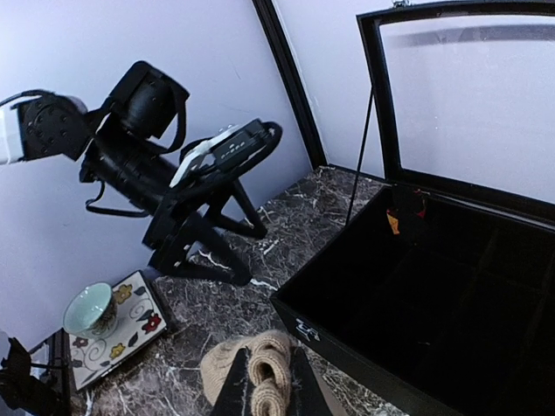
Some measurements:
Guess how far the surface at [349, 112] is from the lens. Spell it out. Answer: fifty-eight centimetres
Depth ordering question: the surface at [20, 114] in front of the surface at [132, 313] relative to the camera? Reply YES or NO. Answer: YES
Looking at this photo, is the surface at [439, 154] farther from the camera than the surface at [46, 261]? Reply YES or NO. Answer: NO
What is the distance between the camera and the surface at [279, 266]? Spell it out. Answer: forty-eight centimetres
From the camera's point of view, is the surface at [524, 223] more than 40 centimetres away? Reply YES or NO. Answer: NO
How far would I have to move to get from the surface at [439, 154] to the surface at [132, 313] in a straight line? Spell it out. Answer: fifty-seven centimetres
